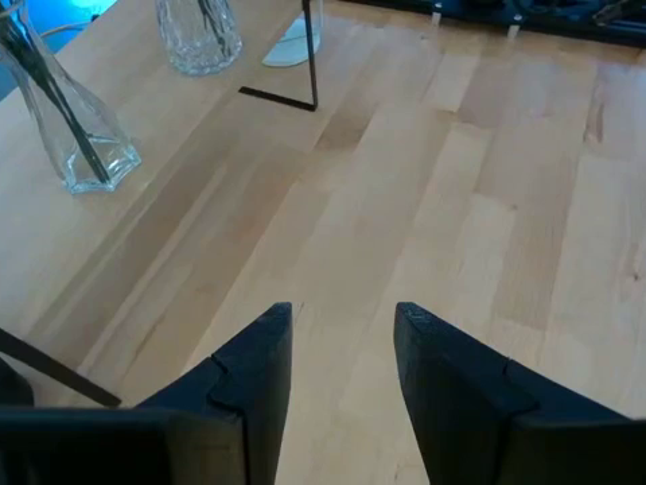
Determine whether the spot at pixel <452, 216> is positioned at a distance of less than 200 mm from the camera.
no
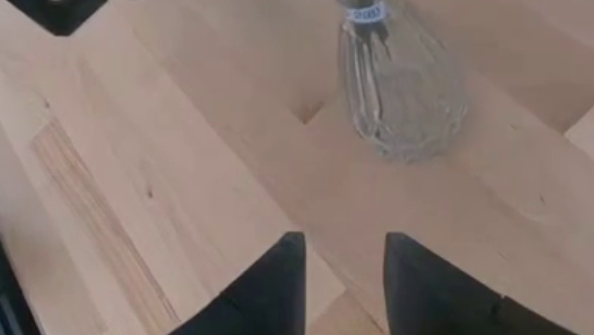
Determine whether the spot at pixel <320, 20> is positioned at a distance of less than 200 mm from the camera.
no
